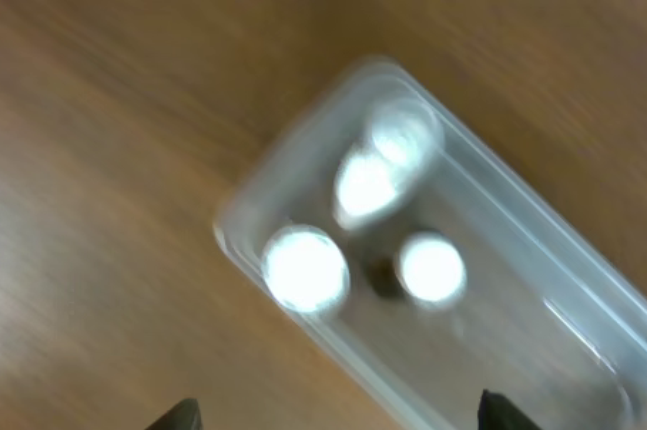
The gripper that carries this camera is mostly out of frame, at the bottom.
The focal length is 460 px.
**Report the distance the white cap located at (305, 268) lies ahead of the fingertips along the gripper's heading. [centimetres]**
11 cm

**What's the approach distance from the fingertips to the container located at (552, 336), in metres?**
0.21 m

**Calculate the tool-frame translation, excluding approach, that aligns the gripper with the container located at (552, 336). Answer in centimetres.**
17 cm right, then 12 cm down

